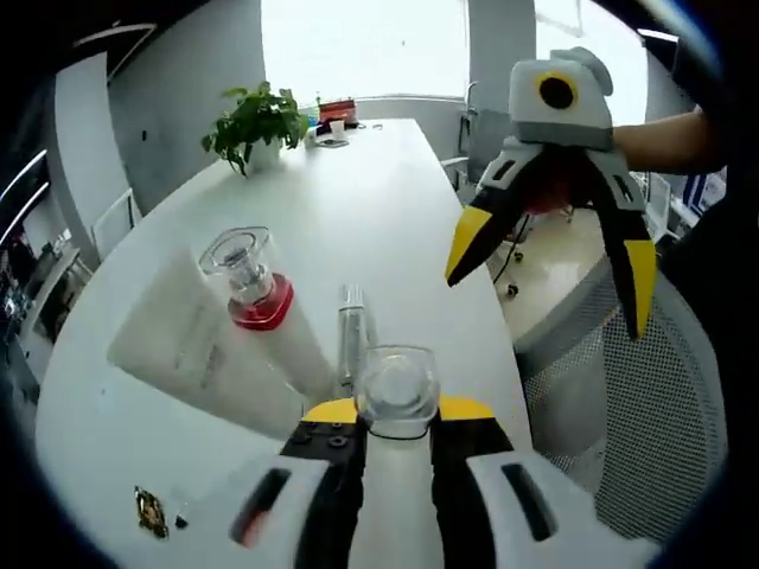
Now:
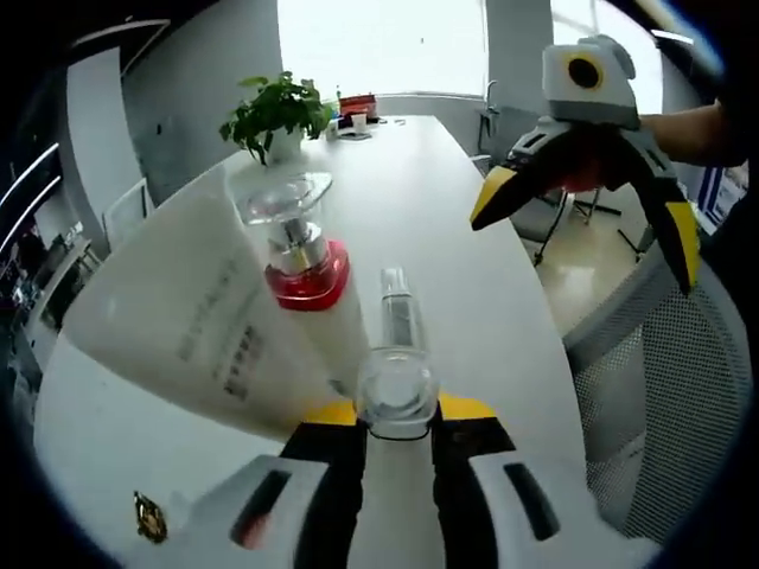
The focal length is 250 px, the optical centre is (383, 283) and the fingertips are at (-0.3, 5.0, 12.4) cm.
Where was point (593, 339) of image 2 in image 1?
[546, 342]
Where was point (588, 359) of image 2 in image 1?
[541, 362]
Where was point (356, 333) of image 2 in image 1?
[305, 345]
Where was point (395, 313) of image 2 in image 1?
[350, 323]
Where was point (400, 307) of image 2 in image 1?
[353, 318]
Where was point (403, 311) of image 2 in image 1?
[355, 322]
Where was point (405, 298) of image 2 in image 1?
[358, 310]
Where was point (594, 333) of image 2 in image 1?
[545, 338]
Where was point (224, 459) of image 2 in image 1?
[216, 454]
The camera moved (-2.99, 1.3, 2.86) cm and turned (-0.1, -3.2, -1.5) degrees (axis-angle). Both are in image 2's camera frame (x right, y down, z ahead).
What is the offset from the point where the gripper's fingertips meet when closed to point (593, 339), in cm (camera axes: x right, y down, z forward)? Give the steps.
In image 1: (546, 342)
Lens distortion: too large to triangulate
Depth ≈ 17.9 cm
Right of the camera ≈ 21.0 cm
Down from the camera ≈ 5.7 cm
Offset = (right, down, depth) - fingertips = (21.0, 5.7, 17.9) - (-0.3, 5.0, 12.4) = (21.3, 0.7, 5.5) cm
Between the fingers? no
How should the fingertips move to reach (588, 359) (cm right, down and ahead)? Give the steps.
In image 1: (541, 362)
Lens distortion: too large to triangulate
Depth ≈ 18.3 cm
Right of the camera ≈ 21.1 cm
Down from the camera ≈ 7.9 cm
Offset = (right, down, depth) - fingertips = (21.1, 7.9, 18.3) - (-0.3, 5.0, 12.4) = (21.4, 2.9, 5.9) cm
Between the fingers? no
